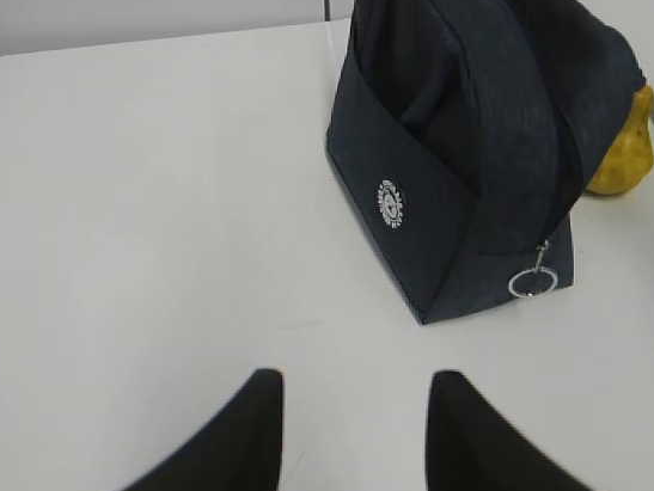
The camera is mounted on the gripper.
Q1. Which one is closer to the lens, the bag at pixel [476, 141] or the surface at [38, 349], in this image?
A1. the bag at pixel [476, 141]

Q2. Who's closer to the camera, the pear at pixel [625, 153] or the surface at [209, 130]?
A2. the pear at pixel [625, 153]

Q3. Tell me how much more distant the surface at [206, 5] is than the surface at [395, 399].
A3. 27.5 centimeters

Q4. distance camera the surface at [254, 247]
A4. 41.3 centimeters

